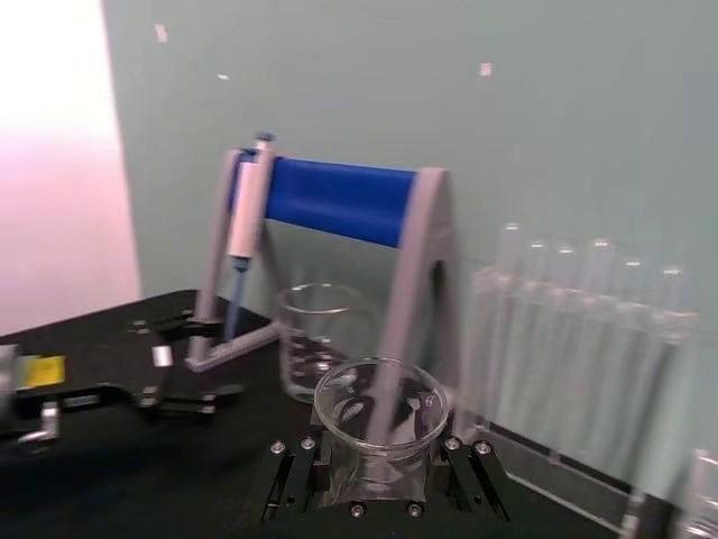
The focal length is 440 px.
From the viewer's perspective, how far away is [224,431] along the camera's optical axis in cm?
45.6

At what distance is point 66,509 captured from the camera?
36.4 centimetres

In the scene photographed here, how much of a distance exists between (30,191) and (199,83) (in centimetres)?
43.2

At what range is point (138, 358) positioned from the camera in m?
0.337

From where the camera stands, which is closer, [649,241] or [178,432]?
[649,241]

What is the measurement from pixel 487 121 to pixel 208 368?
1.450ft

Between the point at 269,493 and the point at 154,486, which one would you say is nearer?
the point at 269,493

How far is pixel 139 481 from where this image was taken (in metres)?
0.392

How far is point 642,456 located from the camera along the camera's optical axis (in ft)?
1.293

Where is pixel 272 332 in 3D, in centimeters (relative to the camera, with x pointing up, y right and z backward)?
(-9.3, -12.5, -65.4)

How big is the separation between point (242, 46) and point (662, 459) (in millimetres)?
690

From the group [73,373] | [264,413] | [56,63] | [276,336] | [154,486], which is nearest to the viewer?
[73,373]

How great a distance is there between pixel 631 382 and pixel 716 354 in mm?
67

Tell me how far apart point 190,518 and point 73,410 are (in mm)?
131

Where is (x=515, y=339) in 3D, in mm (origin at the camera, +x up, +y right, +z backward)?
(-70, 159, -442)

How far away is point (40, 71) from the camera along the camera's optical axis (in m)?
0.816

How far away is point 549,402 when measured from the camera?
437mm

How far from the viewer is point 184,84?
740 mm

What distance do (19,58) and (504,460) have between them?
1.008 meters

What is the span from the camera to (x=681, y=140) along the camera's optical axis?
0.325 meters

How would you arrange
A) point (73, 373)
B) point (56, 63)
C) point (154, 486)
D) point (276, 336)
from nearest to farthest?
point (73, 373) < point (154, 486) < point (276, 336) < point (56, 63)

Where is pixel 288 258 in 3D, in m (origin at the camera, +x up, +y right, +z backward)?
(0.017, -0.102, -0.670)

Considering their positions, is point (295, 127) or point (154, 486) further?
point (295, 127)
